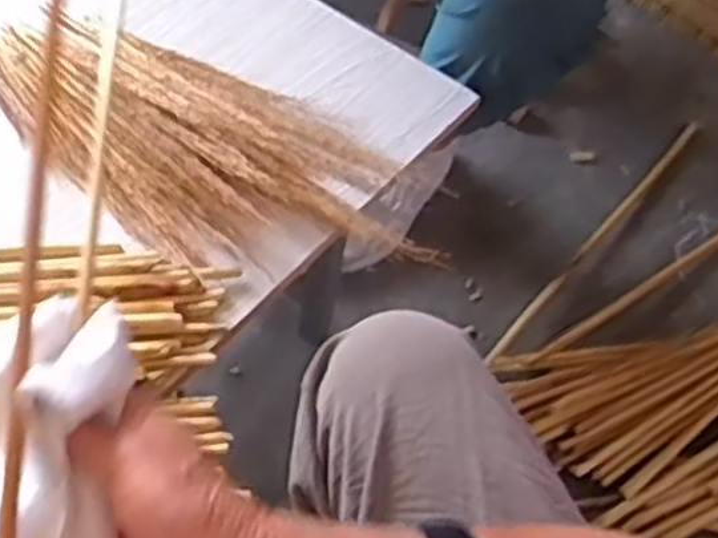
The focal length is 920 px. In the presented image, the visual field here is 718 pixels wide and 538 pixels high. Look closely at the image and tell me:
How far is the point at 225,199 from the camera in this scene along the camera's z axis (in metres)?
0.69

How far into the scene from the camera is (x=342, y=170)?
30.03 inches

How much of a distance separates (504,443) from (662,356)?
50.8 cm

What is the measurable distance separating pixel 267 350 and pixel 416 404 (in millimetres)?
472

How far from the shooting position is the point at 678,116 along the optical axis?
129.4 cm

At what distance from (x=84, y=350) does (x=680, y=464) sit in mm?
736

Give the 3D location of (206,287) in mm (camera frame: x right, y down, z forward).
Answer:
(-115, 14, 681)

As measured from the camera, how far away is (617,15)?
1.29 m

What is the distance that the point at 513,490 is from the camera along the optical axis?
20.58 inches

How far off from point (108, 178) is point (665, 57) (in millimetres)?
857

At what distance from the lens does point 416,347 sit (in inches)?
21.77

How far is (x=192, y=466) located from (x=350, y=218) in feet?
1.17

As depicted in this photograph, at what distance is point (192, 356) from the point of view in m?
0.65

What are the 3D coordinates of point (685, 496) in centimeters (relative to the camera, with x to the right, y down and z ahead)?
(29.6, 20.7, 94.9)

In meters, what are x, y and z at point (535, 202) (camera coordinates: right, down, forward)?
(0.204, -0.083, 1.146)

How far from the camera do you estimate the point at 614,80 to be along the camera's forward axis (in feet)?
4.23

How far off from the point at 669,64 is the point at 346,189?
0.71m

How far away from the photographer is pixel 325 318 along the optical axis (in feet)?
3.29
